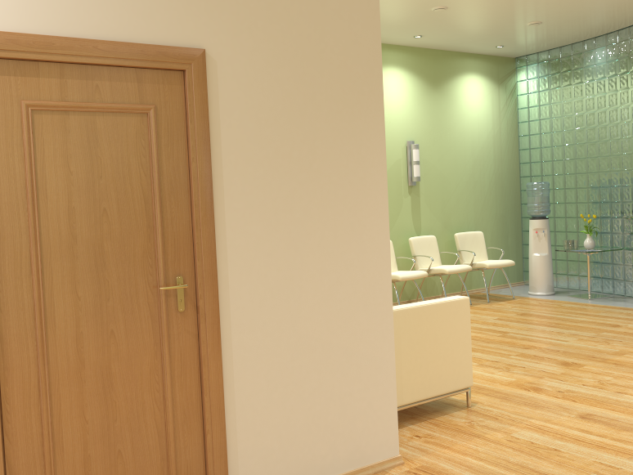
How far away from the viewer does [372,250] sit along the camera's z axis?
377 cm

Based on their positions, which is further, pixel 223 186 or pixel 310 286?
pixel 310 286

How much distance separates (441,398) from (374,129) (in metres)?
1.92

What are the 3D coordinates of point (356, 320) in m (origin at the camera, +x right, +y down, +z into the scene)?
(0.21, 0.42, 3.71)

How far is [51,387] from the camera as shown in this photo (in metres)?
2.84

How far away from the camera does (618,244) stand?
929cm

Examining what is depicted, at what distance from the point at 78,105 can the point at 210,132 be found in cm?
59

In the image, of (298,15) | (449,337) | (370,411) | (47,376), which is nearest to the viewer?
(47,376)

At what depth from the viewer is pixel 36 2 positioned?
2.77 meters

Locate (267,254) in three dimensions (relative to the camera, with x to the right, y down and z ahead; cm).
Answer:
(-23, 8, 339)

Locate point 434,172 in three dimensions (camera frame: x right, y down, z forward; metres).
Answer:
(1.58, -0.88, 9.70)

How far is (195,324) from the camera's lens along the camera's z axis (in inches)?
126

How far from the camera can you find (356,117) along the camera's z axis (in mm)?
3688

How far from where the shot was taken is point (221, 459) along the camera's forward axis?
3251mm

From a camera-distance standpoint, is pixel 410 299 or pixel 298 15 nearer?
pixel 298 15

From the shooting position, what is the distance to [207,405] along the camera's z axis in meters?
3.21

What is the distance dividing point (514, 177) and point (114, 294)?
8591 mm

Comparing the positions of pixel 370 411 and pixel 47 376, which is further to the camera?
pixel 370 411

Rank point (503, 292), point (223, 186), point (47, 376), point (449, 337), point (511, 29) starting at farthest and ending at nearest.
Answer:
point (503, 292), point (511, 29), point (449, 337), point (223, 186), point (47, 376)

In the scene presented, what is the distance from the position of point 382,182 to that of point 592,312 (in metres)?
5.31

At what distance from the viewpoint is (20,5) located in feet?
8.98

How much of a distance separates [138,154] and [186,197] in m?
0.28

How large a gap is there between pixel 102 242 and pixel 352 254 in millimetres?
1286
